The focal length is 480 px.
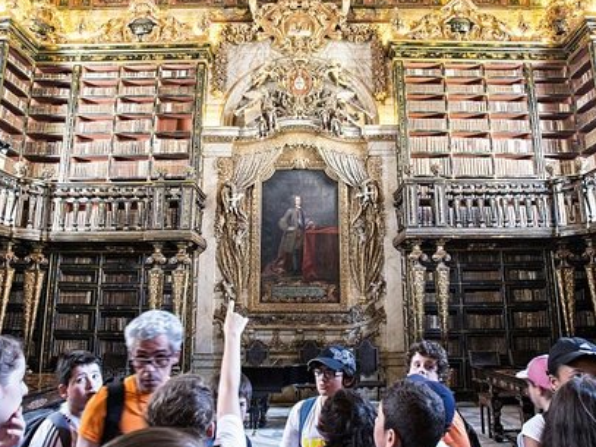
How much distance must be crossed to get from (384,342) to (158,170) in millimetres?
5189

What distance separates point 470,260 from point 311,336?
10.0ft

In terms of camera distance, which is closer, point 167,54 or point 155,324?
point 155,324

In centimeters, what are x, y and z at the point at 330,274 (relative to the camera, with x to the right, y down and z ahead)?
(58, 91, 862)

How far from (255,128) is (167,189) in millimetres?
2189

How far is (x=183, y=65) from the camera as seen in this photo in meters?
9.47

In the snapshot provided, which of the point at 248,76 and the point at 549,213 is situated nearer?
the point at 549,213

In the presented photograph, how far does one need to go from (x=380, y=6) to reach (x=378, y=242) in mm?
5153

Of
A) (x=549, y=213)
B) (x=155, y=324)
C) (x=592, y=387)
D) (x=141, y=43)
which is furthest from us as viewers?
(x=141, y=43)

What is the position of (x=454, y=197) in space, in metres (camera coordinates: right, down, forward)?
(2.67, -0.46, 8.09)

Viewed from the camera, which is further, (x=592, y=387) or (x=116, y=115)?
(x=116, y=115)

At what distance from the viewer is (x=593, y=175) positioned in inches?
287

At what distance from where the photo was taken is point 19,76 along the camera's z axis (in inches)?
355

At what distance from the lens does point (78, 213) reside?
8031mm

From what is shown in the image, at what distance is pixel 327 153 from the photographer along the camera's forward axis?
29.9 ft

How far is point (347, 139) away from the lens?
9.26 m

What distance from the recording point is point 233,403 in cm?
155

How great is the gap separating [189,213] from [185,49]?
11.7 feet

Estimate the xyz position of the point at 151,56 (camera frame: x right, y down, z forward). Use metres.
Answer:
(-2.88, -3.30, 9.39)

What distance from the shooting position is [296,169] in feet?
29.8

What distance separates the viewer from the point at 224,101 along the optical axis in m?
9.54

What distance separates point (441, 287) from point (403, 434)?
22.0ft

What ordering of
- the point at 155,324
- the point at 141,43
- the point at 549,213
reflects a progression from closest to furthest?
the point at 155,324 → the point at 549,213 → the point at 141,43
